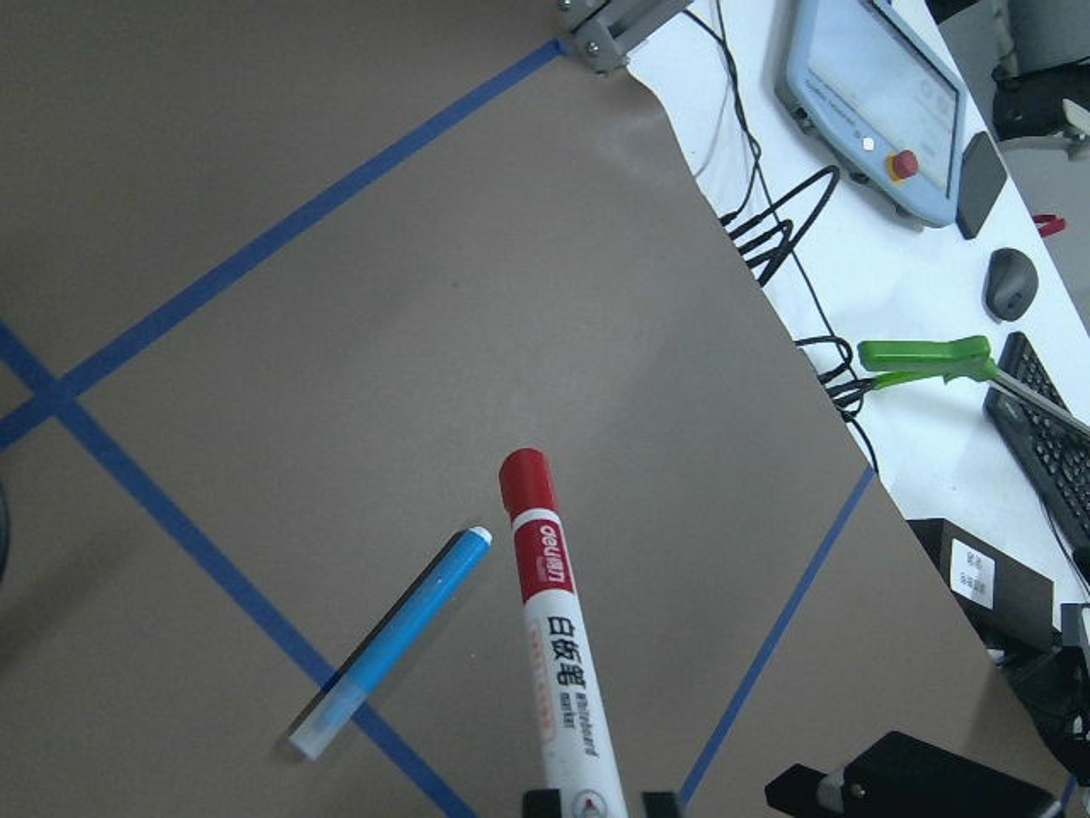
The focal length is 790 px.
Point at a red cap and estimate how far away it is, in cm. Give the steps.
Location: (523, 472)
Edges: (502, 487), (550, 477)
Size in pixels = sqrt((550 - 502)^2 + (487 - 477)^2) = 49 px
Physical size: about 1.4 cm
Distance = focal length * physical size / size in pixels = 790 * 1.4 / 49 = 22.6 cm
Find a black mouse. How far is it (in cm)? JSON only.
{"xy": [1012, 273], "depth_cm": 102.1}
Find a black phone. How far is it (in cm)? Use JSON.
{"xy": [981, 166], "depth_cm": 103.4}
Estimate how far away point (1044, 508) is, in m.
1.028
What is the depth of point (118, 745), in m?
0.317
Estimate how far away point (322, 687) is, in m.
0.368
